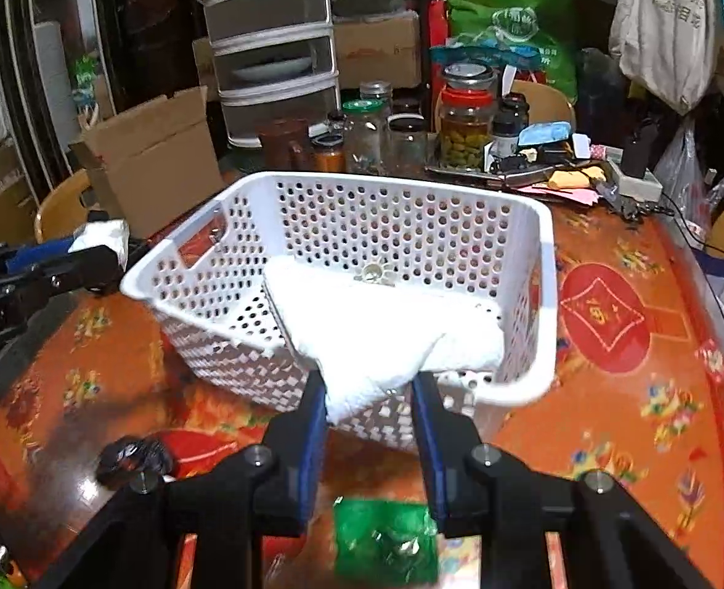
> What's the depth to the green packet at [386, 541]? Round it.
Roughly 8 inches
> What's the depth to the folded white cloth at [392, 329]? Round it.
Roughly 5 inches
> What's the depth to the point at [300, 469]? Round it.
Roughly 3 inches
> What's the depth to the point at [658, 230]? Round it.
Roughly 18 inches
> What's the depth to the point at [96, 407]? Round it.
Roughly 13 inches
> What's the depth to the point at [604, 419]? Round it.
Roughly 11 inches
